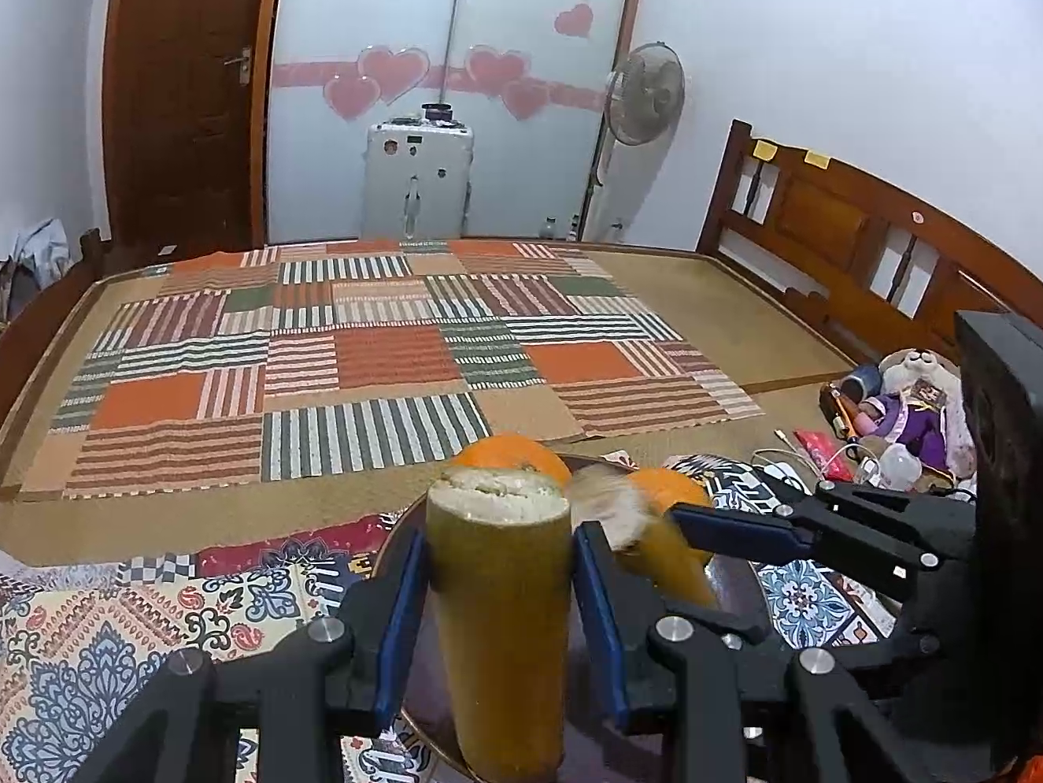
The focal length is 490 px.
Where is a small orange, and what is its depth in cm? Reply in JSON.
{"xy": [503, 449], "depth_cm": 22.6}
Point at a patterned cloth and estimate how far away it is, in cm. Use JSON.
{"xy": [294, 360], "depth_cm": 69.3}
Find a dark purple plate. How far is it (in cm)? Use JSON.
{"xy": [608, 773], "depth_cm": 14.7}
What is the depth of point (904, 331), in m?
0.931
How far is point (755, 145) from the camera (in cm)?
125.8
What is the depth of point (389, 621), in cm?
8.3
